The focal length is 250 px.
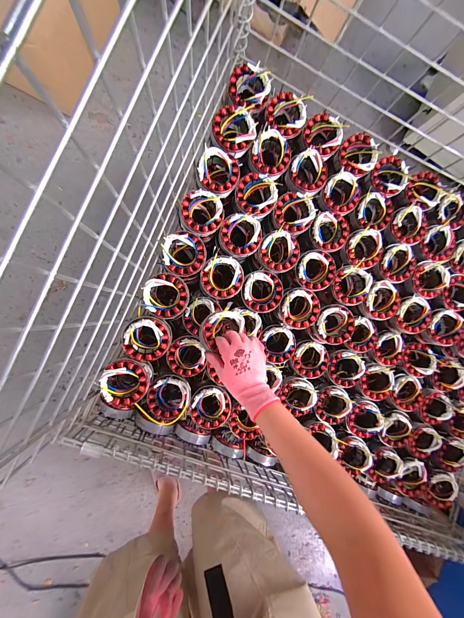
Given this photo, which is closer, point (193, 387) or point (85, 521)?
point (193, 387)

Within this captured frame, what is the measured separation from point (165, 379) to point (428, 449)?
67.9 centimetres

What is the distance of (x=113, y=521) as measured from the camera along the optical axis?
89.9 centimetres

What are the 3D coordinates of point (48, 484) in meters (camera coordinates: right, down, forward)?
(-0.635, 0.606, 0.870)

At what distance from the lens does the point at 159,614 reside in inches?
11.20

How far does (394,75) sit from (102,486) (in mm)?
1355

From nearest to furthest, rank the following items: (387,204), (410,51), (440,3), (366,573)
(366,573) → (440,3) → (410,51) → (387,204)

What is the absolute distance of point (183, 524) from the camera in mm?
930

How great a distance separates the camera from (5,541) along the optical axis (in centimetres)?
84.0

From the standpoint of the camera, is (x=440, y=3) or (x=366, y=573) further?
(x=440, y=3)

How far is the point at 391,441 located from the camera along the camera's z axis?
2.012ft

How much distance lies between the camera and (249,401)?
0.396 m

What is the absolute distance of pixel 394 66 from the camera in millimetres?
418

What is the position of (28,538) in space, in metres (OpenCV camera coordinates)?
(-0.694, 0.783, 0.857)

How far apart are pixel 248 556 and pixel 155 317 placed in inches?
20.19

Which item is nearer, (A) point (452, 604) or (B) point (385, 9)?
(B) point (385, 9)

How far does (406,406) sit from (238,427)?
415 millimetres

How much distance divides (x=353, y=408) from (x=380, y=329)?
21.2 cm

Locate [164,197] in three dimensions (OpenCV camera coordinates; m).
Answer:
(-0.110, -0.182, 0.412)

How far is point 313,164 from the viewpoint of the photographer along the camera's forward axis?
1.793ft

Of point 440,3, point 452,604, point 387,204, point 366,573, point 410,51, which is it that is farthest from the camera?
point 452,604

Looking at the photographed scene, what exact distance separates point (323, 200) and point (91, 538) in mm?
1299

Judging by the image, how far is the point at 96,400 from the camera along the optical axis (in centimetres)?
52.5
